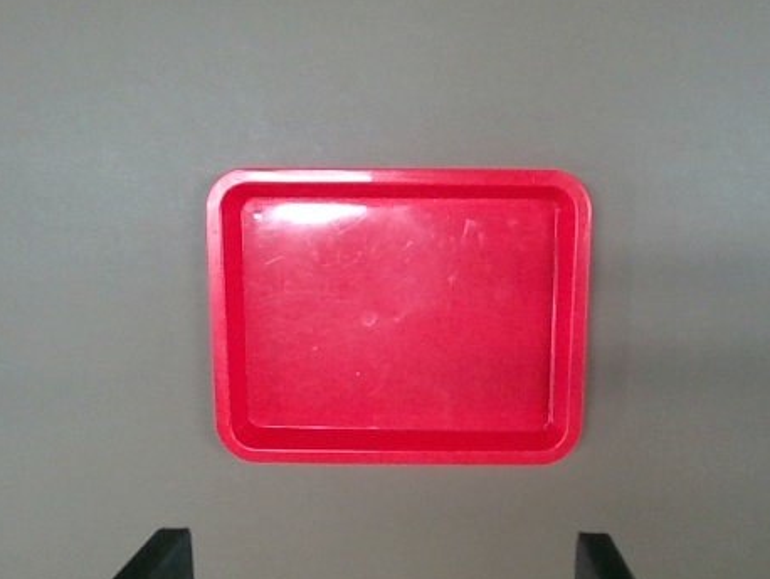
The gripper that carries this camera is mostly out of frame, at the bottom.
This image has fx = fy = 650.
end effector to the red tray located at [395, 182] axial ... 41.2 cm
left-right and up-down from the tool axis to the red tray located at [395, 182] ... 1.6 cm left, 14.9 cm up
